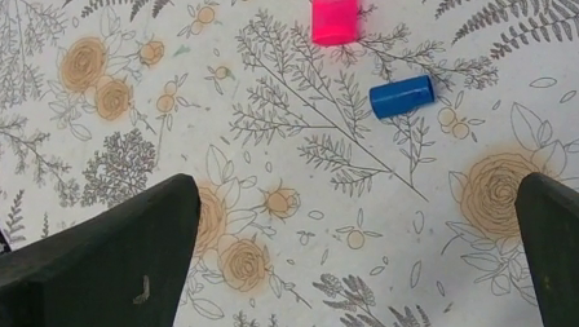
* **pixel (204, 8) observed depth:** 35.8 cm.
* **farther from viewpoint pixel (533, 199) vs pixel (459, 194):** Pixel (459, 194).
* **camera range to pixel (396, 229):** 27.6 cm.
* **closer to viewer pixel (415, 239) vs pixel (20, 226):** Pixel (415, 239).
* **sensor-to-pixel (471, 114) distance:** 27.0 cm.
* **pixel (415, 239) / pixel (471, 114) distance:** 6.8 cm.
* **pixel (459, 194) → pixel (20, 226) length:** 28.4 cm.
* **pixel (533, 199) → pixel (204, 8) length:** 27.5 cm.
